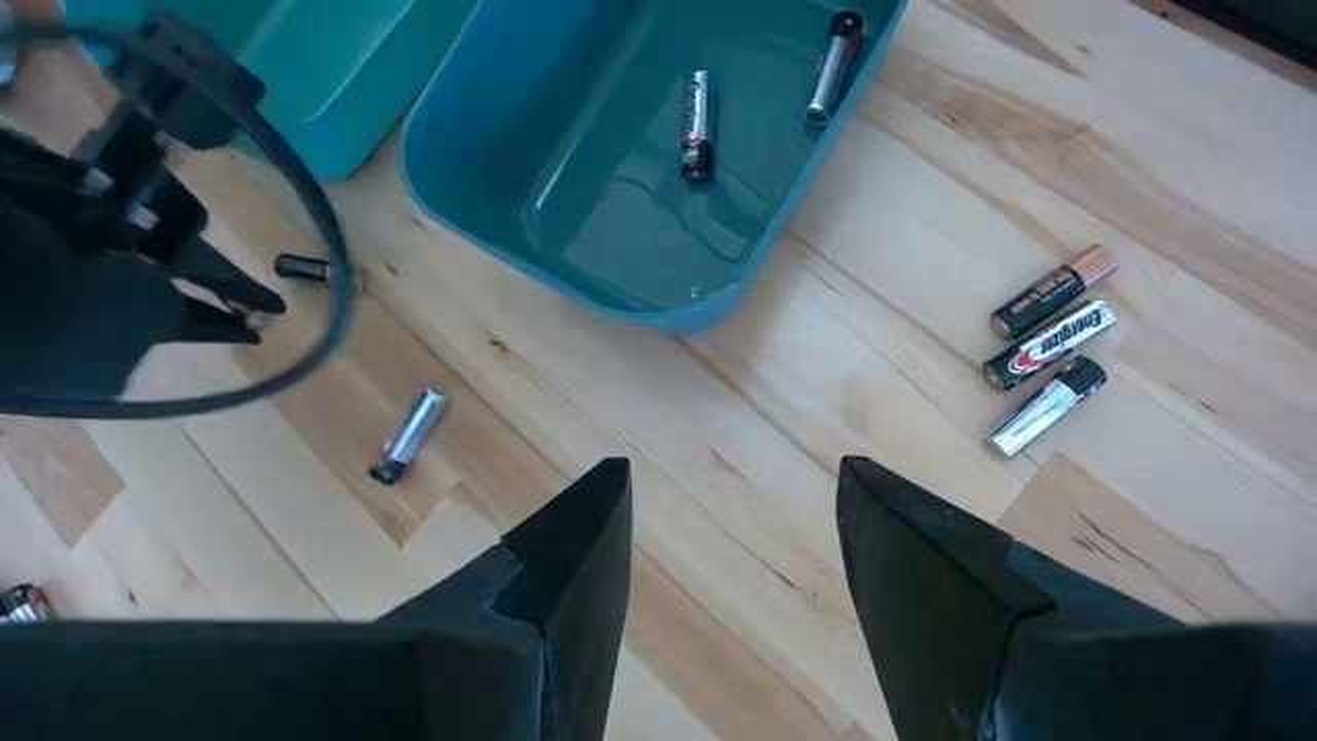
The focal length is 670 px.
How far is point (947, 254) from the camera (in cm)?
28.4
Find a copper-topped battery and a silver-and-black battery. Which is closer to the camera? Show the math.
Copper-topped battery: at (1066, 280), depth ≈ 26.1 cm
Silver-and-black battery: at (404, 443), depth ≈ 31.7 cm
Depths: 26.1 < 31.7
Answer: copper-topped battery
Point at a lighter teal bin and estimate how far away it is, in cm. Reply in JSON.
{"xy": [363, 71], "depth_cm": 31.5}
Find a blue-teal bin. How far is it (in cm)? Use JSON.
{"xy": [542, 134], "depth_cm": 32.0}
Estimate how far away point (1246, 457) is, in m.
0.247
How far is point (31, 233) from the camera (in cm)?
18.4
